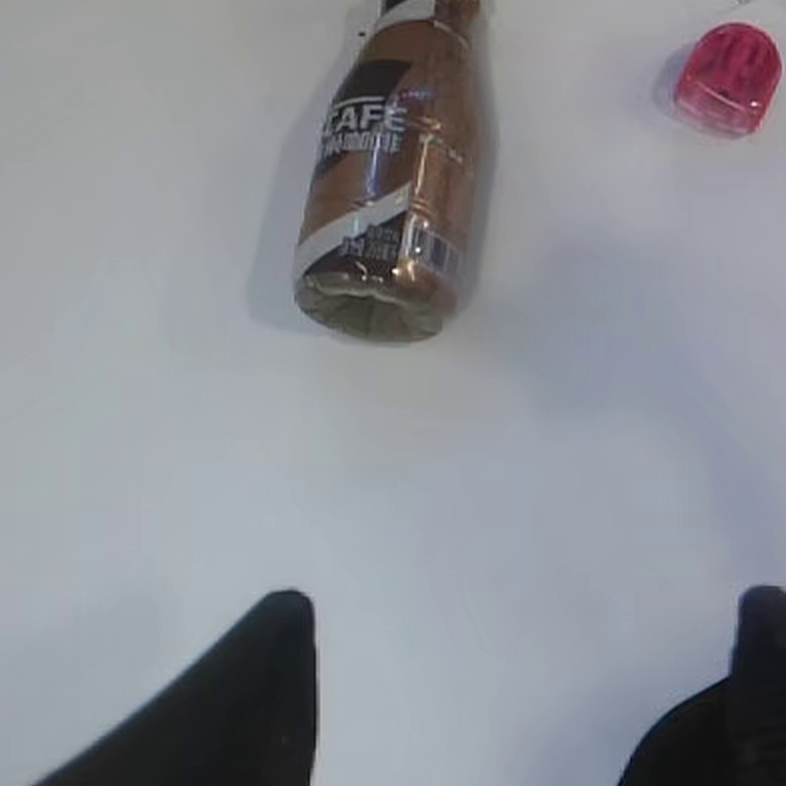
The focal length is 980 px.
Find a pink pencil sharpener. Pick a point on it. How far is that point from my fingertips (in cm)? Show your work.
Where the fingertips would meet: at (526, 658), depth ≈ 12.0 cm
Pink pencil sharpener: at (727, 91), depth ≈ 39.1 cm
Ahead = object depth - fingertip depth = 39.1 - 12.0 = 27.1 cm
Right of the fingertips ≈ 8.4 cm
Down from the fingertips ≈ -15.4 cm
Distance = √(ahead² + right² + down²) = √(27.1² + 8.4² + (-15.4)²) = 32.3 cm
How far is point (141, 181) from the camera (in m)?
0.390
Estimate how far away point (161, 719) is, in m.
0.088
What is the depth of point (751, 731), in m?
0.113
